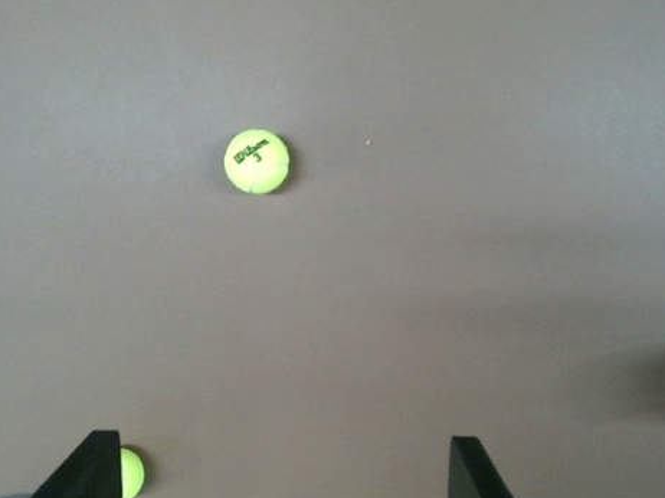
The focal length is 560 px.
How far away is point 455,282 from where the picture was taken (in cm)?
64.7

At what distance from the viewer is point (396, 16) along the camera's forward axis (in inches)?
23.96

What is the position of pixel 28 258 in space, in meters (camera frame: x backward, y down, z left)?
(-0.661, 0.011, 0.367)

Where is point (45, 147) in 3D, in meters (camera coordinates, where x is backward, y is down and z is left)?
(-0.641, -0.118, 0.335)

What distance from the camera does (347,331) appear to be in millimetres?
660

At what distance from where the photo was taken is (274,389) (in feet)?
2.21

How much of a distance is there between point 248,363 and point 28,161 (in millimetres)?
352

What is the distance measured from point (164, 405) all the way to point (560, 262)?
50.1cm

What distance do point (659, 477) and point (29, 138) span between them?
2.790 feet

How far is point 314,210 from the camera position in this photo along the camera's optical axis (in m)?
0.64

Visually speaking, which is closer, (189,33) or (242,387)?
(189,33)

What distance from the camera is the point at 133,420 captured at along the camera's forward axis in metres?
0.69

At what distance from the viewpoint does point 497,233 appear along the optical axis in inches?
25.11

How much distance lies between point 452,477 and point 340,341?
499 mm

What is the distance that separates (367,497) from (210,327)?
28.7 centimetres

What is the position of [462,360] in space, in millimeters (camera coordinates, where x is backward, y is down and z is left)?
(-660, 132, -153)

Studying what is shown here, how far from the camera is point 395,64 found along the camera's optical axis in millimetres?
616

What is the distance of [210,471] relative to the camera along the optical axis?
0.69 metres

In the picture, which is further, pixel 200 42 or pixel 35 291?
pixel 35 291

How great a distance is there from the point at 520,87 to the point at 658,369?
36.5 centimetres

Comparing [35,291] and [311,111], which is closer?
[311,111]
